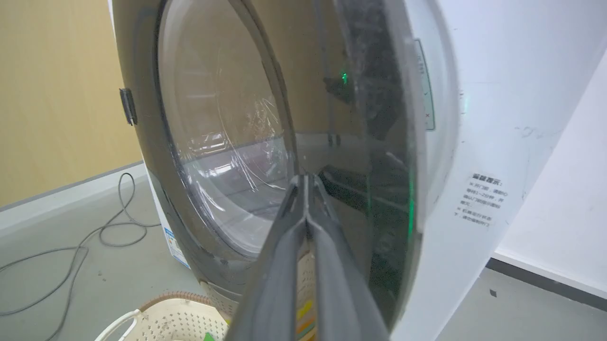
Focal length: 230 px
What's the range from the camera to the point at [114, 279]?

60.6 cm

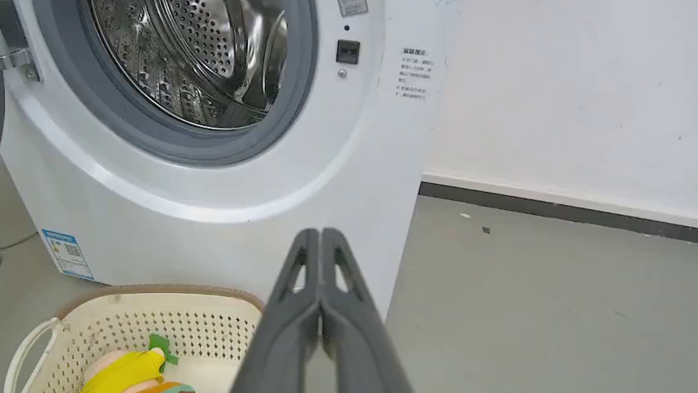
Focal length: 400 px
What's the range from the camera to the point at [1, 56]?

43.7 cm

